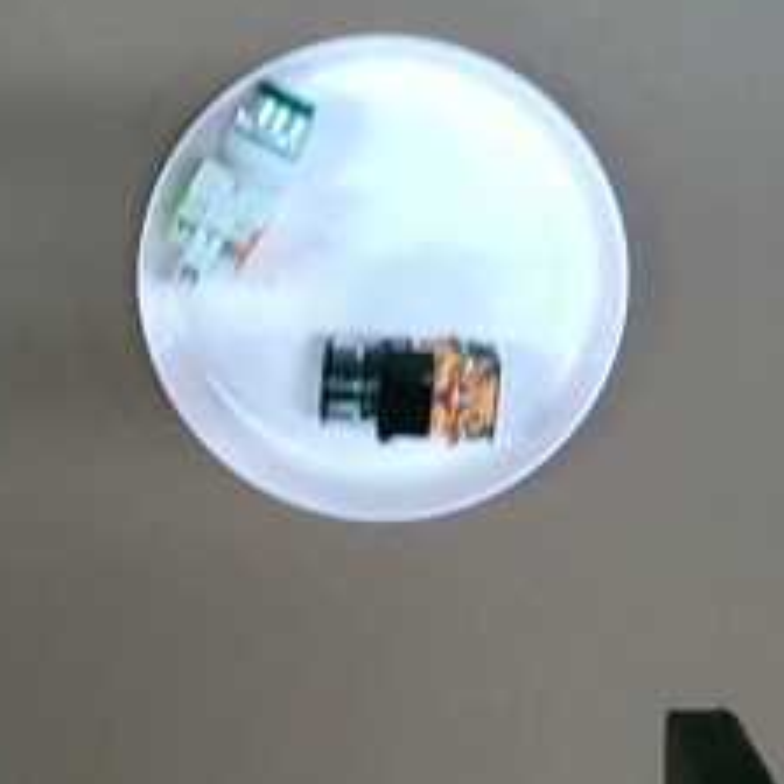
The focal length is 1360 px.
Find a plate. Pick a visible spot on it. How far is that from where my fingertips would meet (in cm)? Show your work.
Where the fingertips would meet: at (265, 740), depth: about 16.4 cm
Plate: at (453, 208), depth: about 52.1 cm
Ahead = object depth - fingertip depth = 52.1 - 16.4 = 35.7 cm
Right of the fingertips: about 4.8 cm
Down from the fingertips: about -7.5 cm
Distance = sqrt(ahead^2 + right^2 + down^2) = sqrt(35.7^2 + 4.8^2 + (-7.5)^2) = 36.8 cm
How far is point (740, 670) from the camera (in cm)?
54.8
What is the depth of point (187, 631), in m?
0.553
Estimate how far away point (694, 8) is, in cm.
50.8
